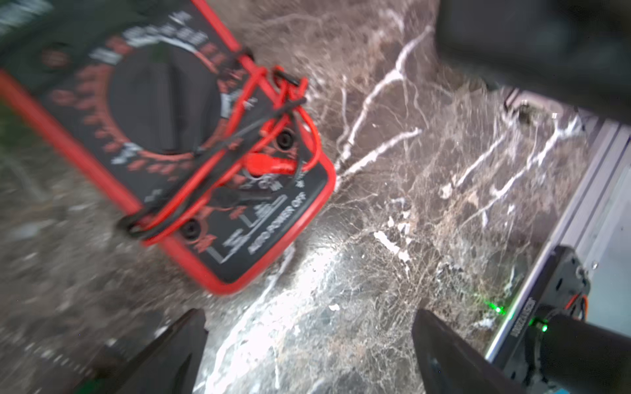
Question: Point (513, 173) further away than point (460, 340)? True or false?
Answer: True

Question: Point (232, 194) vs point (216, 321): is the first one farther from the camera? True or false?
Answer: False

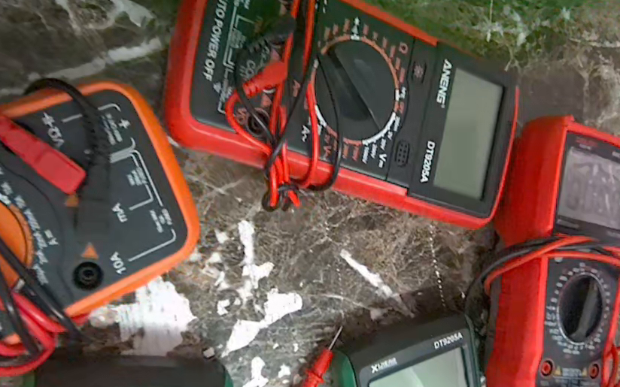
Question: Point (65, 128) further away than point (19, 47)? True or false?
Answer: False

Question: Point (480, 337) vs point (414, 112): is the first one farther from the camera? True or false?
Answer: True

